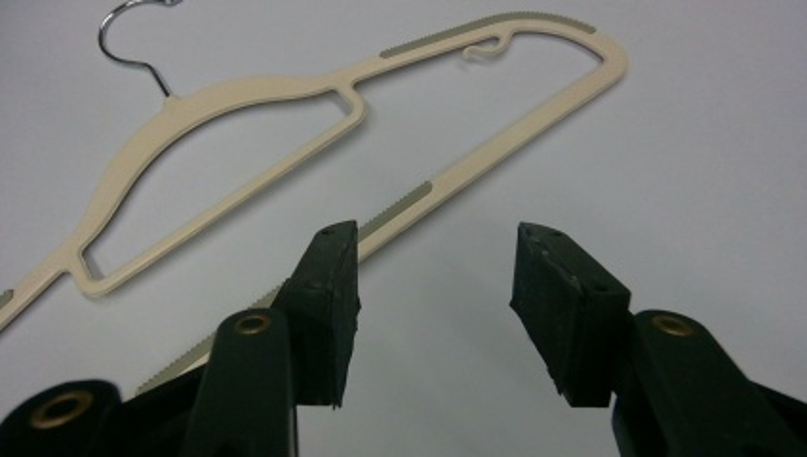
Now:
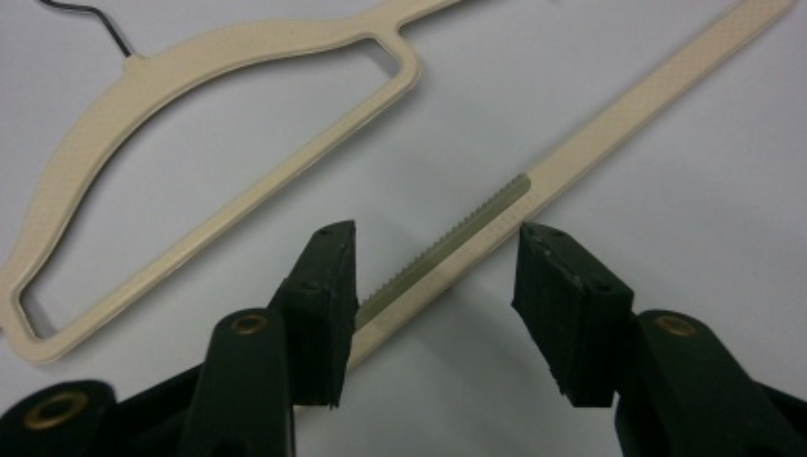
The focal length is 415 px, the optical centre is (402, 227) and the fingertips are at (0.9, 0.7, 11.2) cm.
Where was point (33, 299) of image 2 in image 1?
[90, 255]
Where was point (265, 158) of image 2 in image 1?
[257, 167]
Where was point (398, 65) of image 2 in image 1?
[351, 108]
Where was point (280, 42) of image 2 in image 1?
[273, 91]
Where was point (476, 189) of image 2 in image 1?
[397, 190]
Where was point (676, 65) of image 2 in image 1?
[538, 114]
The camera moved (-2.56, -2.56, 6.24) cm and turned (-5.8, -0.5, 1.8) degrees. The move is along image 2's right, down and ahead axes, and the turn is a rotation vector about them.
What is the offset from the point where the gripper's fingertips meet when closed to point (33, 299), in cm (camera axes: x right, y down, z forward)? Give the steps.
In image 1: (90, 255)
Lens distortion: small
Corrected for the turn = (90, 255) rotated by (5.8, 0.5, -1.8) degrees = (97, 223)
Shift in y = 223 − 299 = -76 px
Pixels from centre = 223 − 227 = -4 px
Depth = (focal length × move down − pixels from centre × move ahead) ÷ shift = (415 × (-2.56) − (-4) × 6.24) ÷ (-76) = (-1062.4 − (-24.96)) ÷ (-76) = -1037.44 ÷ (-76) = 13.7 cm
Right of the camera = (x − centre x) × depth ÷ focal length = (33 − 402) × 13.7 ÷ 415 = -12.2 cm
Down from the camera = (y − centre y) × depth ÷ focal length = (299 − 227) × 13.7 ÷ 415 = 2.4 cm
From the fingertips = (right, down, depth) − fingertips = (-12.2, 2.4, 13.7) − (0.9, 0.7, 11.2) = (-13.1, 1.7, 2.5) cm
If I closed now, would that point be between the fingertips? no
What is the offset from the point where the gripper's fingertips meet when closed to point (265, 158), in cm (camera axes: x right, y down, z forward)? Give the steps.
In image 1: (257, 167)
Lens distortion: small
Corrected for the turn = (257, 167) rotated by (5.8, 0.5, -1.8) degrees = (256, 128)
Shift in y = 128 − 158 = -30 px
Pixels from centre = 128 − 227 = -99 px
Depth = (focal length × move down − pixels from centre × move ahead) ÷ shift = (415 × (-2.56) − (-99) × 6.24) ÷ (-30) = (-1062.4 − (-617.76)) ÷ (-30) = -444.64 ÷ (-30) = 14.8 cm
Right of the camera = (x − centre x) × depth ÷ focal length = (265 − 402) × 14.8 ÷ 415 = -4.9 cm
Down from the camera = (y − centre y) × depth ÷ focal length = (158 − 227) × 14.8 ÷ 415 = -2.5 cm
From the fingertips = (right, down, depth) − fingertips = (-4.9, -2.5, 14.8) − (0.9, 0.7, 11.2) = (-5.8, -3.2, 3.6) cm
If I closed now, would that point be between the fingertips? no
